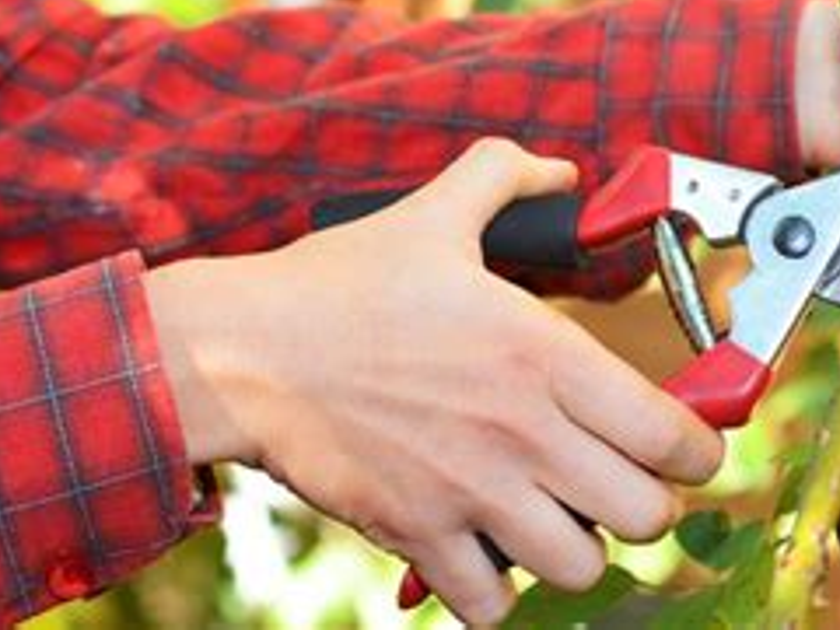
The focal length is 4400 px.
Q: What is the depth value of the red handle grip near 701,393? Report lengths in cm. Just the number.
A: 116.7
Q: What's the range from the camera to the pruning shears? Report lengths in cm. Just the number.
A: 122.7
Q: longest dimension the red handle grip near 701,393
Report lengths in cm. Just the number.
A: 11.4
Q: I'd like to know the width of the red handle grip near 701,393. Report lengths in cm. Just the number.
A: 1.9
